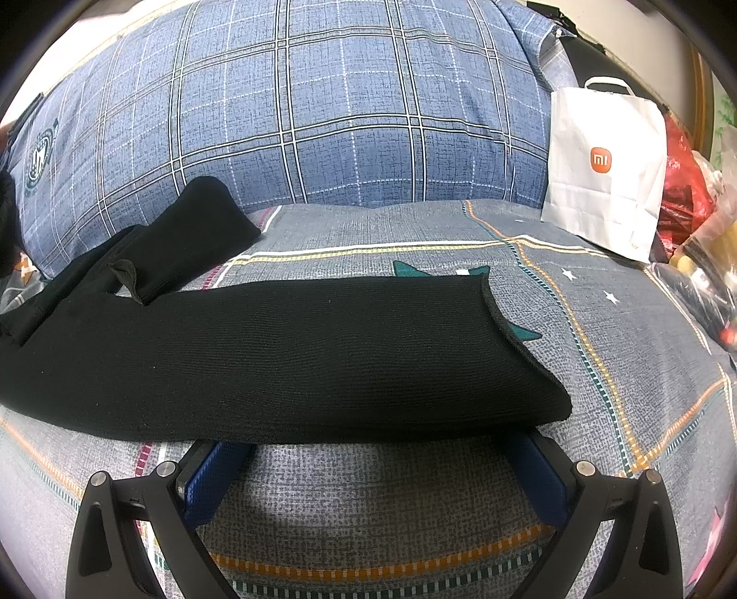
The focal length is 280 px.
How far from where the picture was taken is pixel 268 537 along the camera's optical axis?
72 mm

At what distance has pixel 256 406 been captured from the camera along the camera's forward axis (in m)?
0.094

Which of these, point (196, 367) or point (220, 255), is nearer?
point (196, 367)

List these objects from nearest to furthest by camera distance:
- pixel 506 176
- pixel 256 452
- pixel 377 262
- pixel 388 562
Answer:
pixel 388 562 → pixel 256 452 → pixel 377 262 → pixel 506 176

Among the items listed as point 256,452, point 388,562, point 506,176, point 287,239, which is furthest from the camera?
point 506,176

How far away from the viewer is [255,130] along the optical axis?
0.260 meters

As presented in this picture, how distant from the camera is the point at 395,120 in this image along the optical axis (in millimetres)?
275

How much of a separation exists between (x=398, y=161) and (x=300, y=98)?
0.142 metres

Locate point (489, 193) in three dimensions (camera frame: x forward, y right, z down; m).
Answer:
(0.332, 0.168, -0.171)

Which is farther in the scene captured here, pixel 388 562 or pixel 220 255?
pixel 220 255

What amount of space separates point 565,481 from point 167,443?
0.477ft

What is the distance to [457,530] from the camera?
0.074m

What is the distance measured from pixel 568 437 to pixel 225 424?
139 millimetres

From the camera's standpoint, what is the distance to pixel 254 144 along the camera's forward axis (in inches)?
10.60

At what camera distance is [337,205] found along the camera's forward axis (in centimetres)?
30.8

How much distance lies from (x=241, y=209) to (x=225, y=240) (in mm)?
109

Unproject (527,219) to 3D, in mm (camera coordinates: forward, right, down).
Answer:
(290, 196, -121)

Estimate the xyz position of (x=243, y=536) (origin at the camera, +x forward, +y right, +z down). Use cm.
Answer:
(7.1, -4.2, 7.5)

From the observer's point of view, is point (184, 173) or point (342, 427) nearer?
point (342, 427)

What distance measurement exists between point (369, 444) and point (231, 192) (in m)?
0.325

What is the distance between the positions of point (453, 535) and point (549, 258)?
23.3 cm

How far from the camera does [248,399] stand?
96 mm

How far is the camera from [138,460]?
0.085 m
